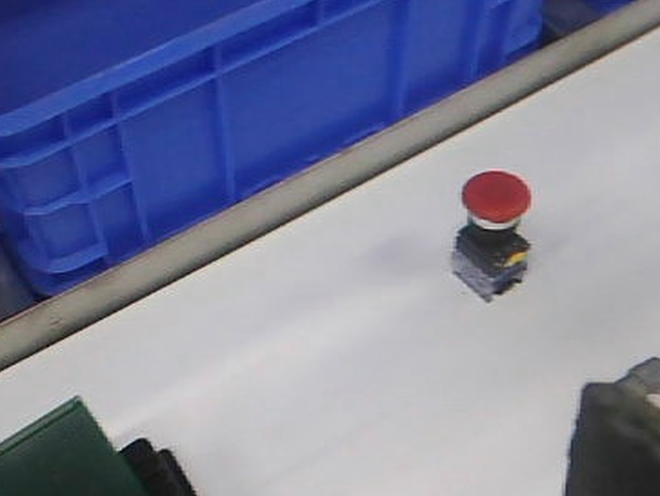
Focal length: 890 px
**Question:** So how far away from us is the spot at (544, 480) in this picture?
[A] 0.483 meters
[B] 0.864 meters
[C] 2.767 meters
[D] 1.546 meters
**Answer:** [A]

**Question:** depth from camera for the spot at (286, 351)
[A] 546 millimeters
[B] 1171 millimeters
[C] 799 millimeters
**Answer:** [A]

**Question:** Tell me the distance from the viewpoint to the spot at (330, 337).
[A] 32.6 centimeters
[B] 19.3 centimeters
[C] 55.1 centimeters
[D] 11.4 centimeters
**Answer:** [C]

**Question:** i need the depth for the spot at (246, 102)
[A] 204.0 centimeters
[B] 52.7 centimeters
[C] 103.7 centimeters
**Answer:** [B]

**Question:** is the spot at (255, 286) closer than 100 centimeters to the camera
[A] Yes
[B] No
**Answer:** [A]

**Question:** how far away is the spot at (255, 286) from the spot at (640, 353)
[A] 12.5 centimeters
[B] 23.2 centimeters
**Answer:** [B]

